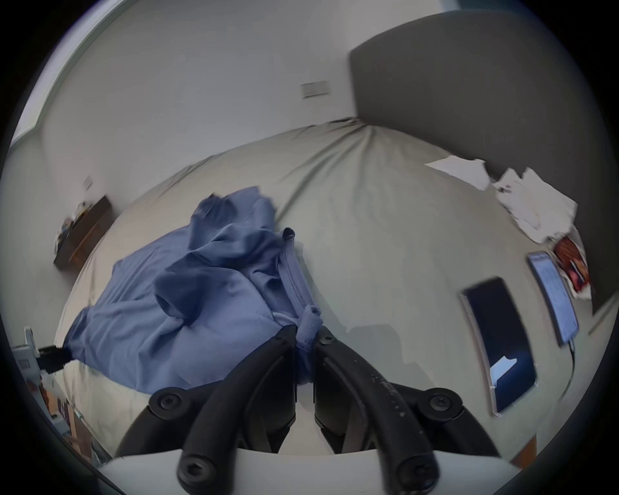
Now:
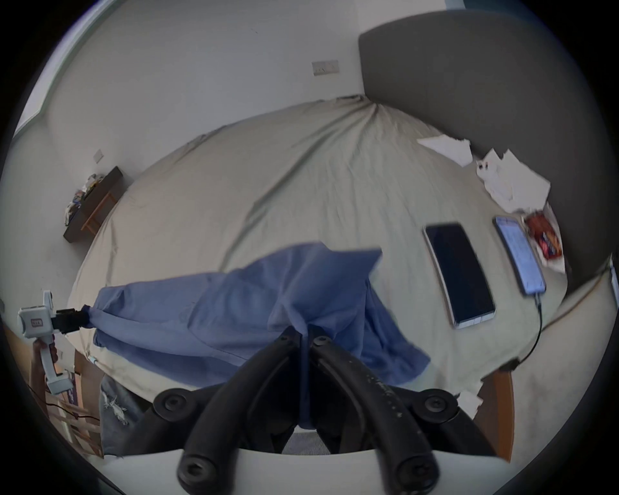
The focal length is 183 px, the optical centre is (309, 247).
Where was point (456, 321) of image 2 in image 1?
[498, 406]
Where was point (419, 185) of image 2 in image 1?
[444, 223]
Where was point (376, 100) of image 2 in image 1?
[371, 121]
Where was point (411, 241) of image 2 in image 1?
[447, 313]
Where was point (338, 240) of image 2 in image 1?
[349, 321]
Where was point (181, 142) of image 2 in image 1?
[170, 172]
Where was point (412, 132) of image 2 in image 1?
[417, 154]
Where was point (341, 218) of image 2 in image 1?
[351, 284]
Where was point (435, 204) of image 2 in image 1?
[466, 249]
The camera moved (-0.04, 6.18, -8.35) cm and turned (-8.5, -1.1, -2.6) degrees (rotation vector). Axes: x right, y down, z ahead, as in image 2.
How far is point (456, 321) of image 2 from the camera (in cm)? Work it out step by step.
In image 1: (498, 406)
Lens distortion: too large to triangulate
Depth by eye ≈ 15.8 cm
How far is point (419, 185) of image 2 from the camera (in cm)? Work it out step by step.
In image 1: (444, 223)
Lens distortion: too large to triangulate
Depth by eye ≈ 30.8 cm
